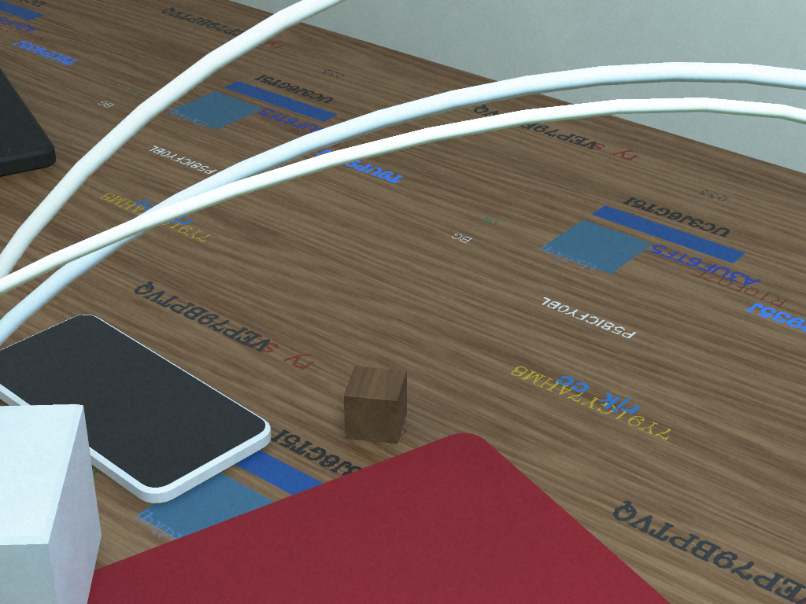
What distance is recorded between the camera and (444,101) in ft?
1.639

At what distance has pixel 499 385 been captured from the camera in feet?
2.308

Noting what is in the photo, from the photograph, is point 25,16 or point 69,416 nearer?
point 69,416

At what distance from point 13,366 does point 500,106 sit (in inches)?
15.55

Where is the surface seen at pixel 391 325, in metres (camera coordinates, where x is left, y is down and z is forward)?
(0.006, 0.011, 0.750)

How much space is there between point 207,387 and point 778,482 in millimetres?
254

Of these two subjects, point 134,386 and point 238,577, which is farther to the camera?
point 134,386

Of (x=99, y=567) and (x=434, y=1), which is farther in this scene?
(x=434, y=1)

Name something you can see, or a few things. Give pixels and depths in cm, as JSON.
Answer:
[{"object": "phone", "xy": [132, 406], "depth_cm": 67.6}]

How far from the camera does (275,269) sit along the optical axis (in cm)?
79.8

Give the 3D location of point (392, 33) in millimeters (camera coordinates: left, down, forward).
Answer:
(7, -186, 1054)

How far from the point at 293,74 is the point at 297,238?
23.1 cm

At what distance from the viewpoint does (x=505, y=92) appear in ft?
1.626

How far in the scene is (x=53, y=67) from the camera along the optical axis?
3.401ft

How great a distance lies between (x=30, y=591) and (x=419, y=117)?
0.208 metres

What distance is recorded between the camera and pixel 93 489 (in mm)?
594

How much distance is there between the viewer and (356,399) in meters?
0.657

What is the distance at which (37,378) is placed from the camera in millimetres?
696
